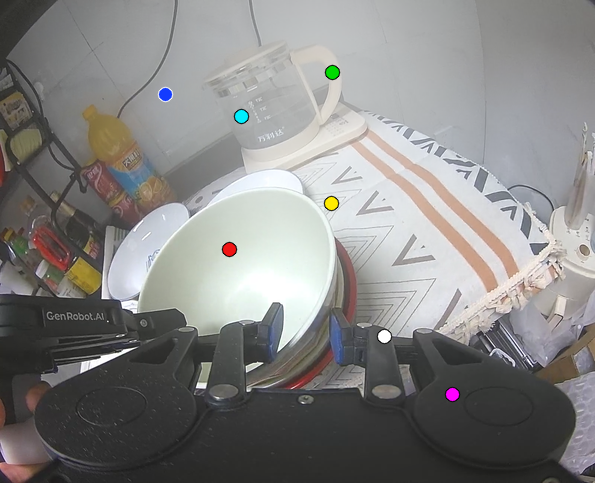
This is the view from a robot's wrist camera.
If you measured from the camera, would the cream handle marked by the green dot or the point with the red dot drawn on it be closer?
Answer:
point with the red dot drawn on it
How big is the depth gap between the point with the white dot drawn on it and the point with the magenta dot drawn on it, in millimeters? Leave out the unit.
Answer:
36
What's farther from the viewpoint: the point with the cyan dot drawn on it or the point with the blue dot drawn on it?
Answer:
point with the blue dot drawn on it
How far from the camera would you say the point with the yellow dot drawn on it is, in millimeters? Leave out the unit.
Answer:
361
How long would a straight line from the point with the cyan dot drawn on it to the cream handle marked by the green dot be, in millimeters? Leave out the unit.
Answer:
162
